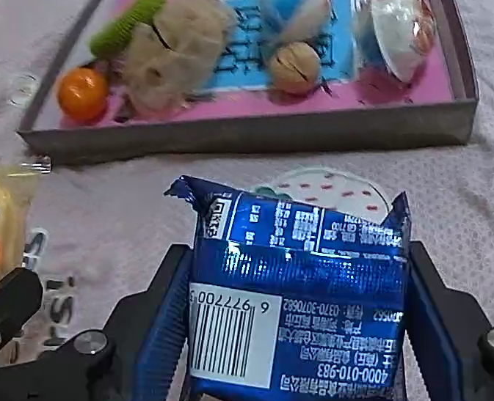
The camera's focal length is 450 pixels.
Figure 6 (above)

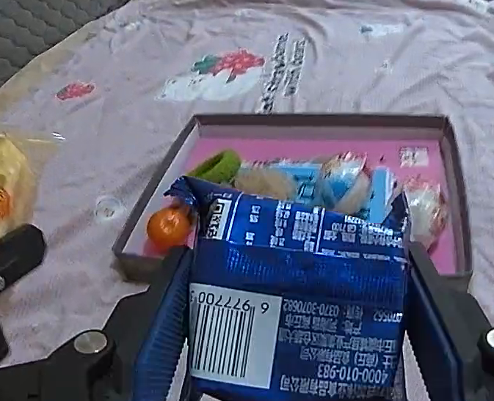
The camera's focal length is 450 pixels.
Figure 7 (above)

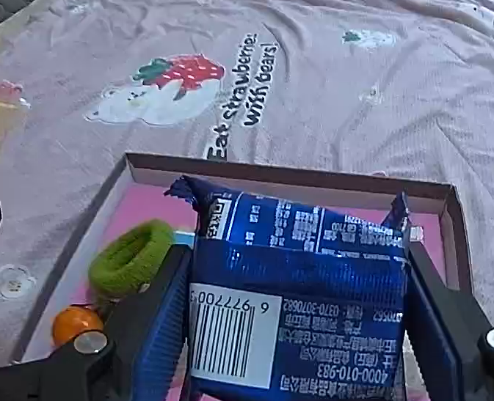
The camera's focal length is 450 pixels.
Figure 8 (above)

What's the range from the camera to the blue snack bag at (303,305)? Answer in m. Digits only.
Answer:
0.099
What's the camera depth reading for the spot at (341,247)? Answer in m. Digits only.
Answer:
0.102
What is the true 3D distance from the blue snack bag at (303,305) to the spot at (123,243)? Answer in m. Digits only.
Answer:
0.275
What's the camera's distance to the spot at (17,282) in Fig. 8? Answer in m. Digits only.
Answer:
0.346
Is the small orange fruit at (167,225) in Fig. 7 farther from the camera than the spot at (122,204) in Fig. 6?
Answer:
yes
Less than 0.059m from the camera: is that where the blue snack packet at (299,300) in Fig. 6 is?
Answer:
no
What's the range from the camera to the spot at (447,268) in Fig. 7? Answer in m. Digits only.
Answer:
0.340
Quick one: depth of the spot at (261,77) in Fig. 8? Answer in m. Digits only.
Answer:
0.542
